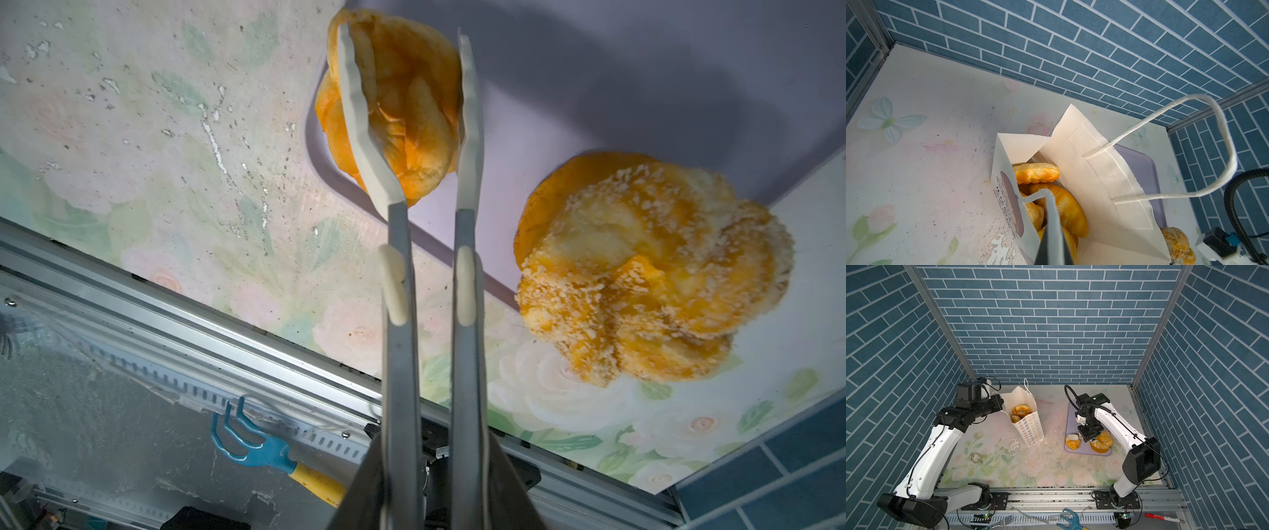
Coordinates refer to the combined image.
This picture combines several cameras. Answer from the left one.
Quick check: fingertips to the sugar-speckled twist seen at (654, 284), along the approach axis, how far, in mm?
91
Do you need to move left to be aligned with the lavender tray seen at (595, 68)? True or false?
false
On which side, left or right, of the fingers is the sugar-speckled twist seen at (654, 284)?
right
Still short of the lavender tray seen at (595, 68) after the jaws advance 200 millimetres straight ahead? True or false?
false
